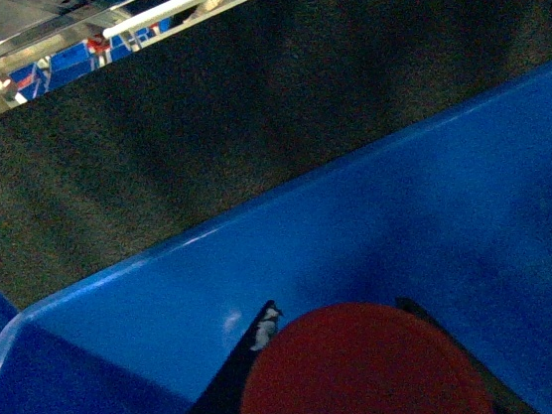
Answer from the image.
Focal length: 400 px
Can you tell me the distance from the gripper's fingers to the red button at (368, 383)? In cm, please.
3.7 cm

